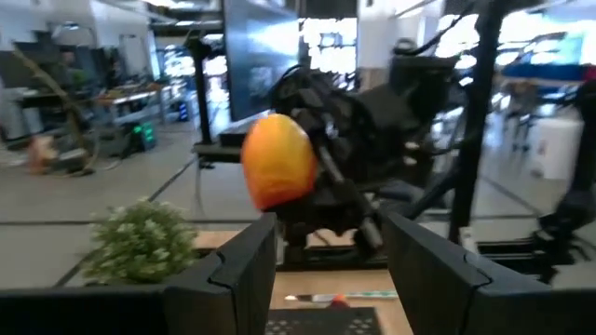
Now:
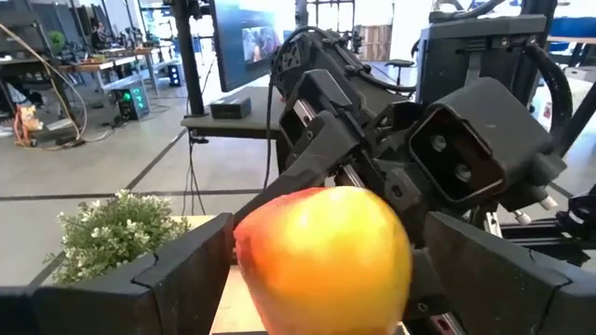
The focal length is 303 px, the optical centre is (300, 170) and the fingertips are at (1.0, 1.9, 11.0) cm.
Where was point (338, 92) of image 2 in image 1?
[315, 99]
